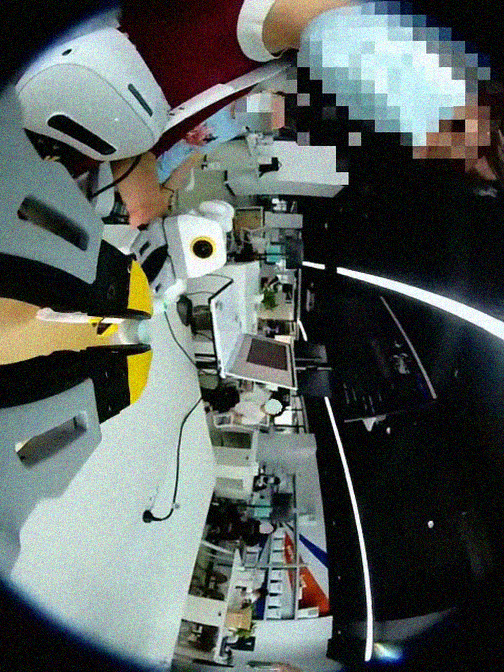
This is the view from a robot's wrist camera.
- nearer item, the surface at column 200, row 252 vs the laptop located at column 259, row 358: the surface at column 200, row 252
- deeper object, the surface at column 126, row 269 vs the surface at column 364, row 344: the surface at column 364, row 344
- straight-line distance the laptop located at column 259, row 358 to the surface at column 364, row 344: 41 cm
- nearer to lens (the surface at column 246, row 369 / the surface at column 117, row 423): the surface at column 117, row 423
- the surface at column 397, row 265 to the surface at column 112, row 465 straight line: 354 cm
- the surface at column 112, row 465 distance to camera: 30 cm
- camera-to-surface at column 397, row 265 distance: 261 cm
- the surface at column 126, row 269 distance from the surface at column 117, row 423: 38 cm
